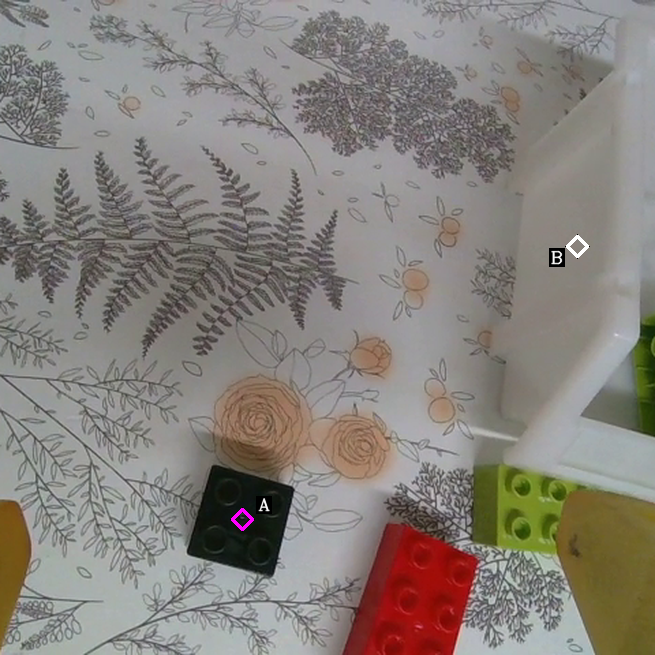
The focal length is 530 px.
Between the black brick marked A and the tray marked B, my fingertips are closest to the black brick.
